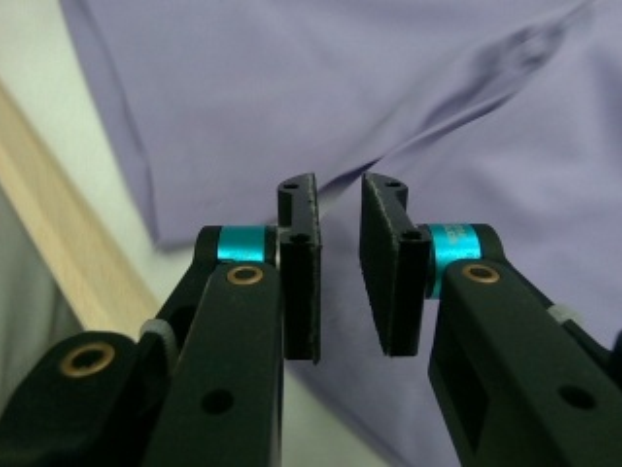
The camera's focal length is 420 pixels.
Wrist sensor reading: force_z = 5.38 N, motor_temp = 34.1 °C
Point (504,61) is how far from the camera (m)? Answer in JSON.
Answer:
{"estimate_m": 0.172}
I'd like to know which is nearer the camera: the point at (477,117) or point (380,265). Answer in JSON.
Answer:
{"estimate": "point (380,265)"}
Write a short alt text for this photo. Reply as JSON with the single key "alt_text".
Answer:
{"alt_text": "A black robot gripper with two jaws held above a creased purple cloth on a pale surface."}
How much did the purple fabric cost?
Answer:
I can't tell what the fabric cost from a photo.
Where along the depth axis is point (566,65), counting from the camera (m)? Answer in JSON.
Answer:
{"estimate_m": 0.169}
Give me the range from the camera to point (346,71). (Unit: m) Answer in JSON.
Answer:
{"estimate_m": 0.181}
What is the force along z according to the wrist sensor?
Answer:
The force along z is 5.38 N.
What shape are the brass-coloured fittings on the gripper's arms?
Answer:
They are round rings with a hole in the middle.
